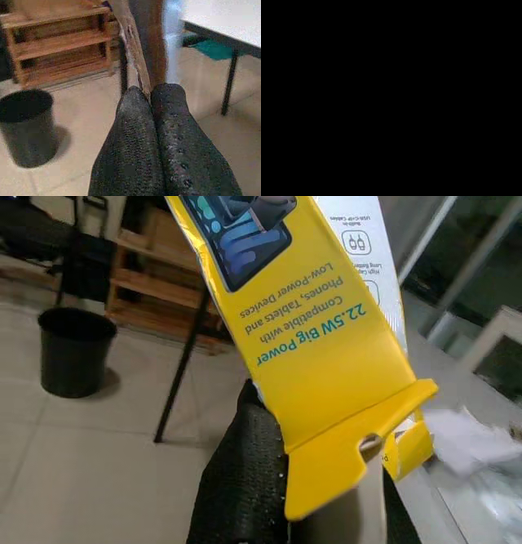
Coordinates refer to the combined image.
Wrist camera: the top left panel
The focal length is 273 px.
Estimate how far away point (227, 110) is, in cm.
125.2
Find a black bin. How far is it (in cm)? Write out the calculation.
Pixel: (25, 126)
Opposite edges: (4, 139), (52, 116)
Size in pixels = √((52 − 4)² + (139 − 116)²) = 53 px
Real size ≈ 18.6 cm
Distance = focal length × real size / size in pixels = 273 × 18.6 / 53 = 95.8 cm
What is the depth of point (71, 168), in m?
1.03
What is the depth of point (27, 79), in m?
1.49
